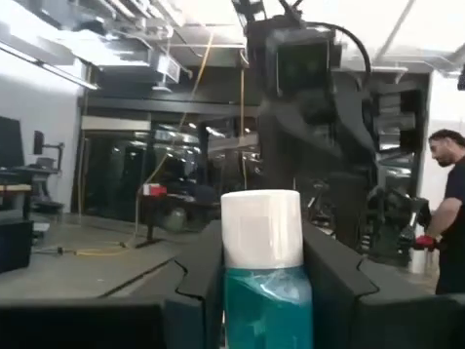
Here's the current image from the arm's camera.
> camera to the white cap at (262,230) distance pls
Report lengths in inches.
About 3.2 inches.
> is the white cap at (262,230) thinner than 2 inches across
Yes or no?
yes
